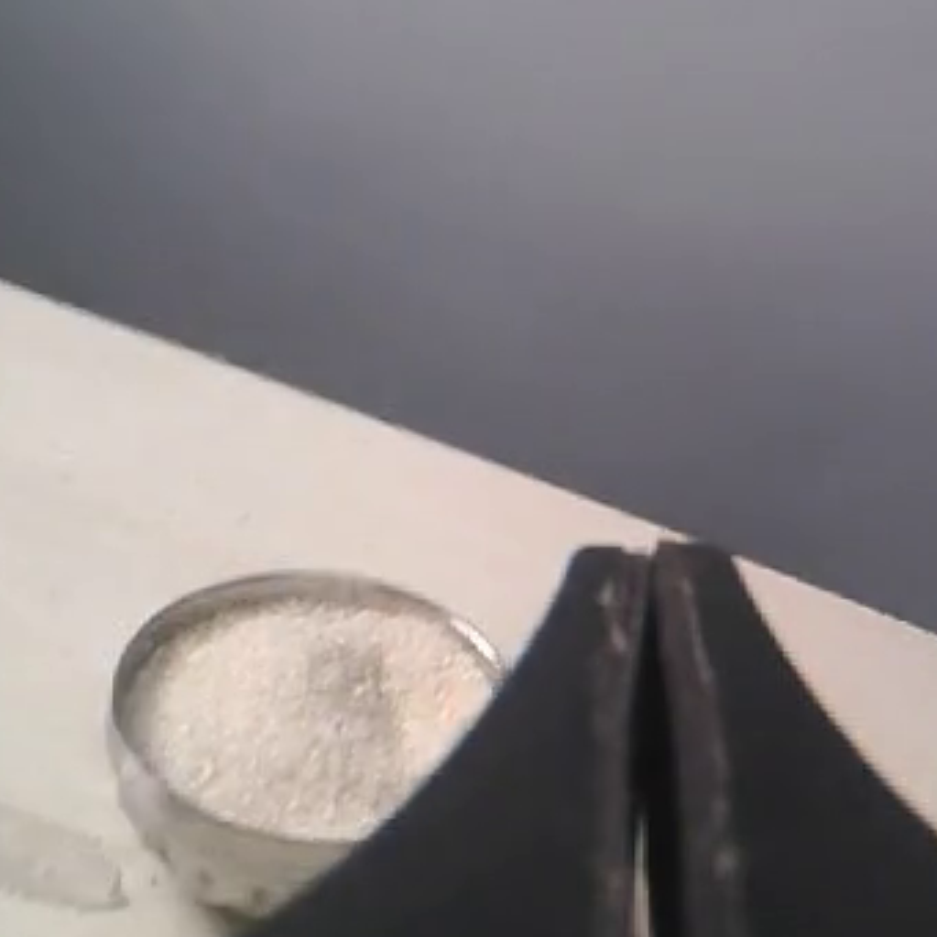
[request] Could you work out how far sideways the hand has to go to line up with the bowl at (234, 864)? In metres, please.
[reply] Left: 0.126m
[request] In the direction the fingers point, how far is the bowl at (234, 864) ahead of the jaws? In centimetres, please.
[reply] Around 22.5cm
